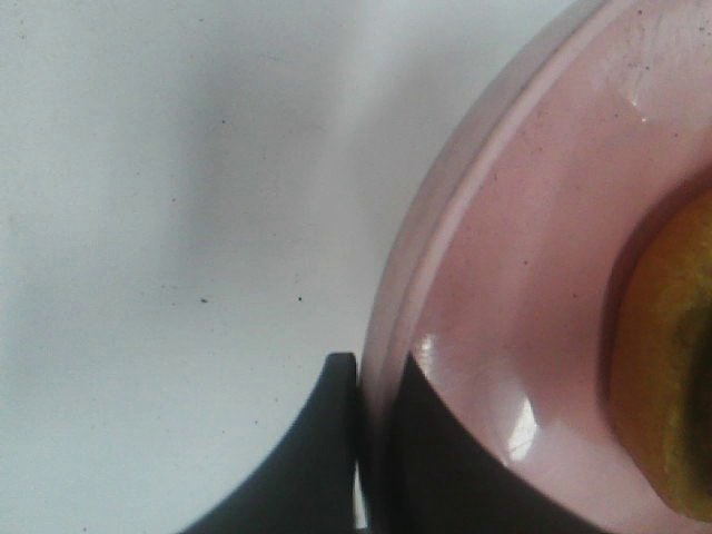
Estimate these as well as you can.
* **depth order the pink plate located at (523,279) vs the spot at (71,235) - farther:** spot at (71,235)
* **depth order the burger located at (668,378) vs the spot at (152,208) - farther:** spot at (152,208)
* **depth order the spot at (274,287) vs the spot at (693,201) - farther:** spot at (274,287)
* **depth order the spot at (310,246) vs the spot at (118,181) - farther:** spot at (310,246)
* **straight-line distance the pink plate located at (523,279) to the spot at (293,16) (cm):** 11.2
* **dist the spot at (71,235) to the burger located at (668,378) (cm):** 15.9
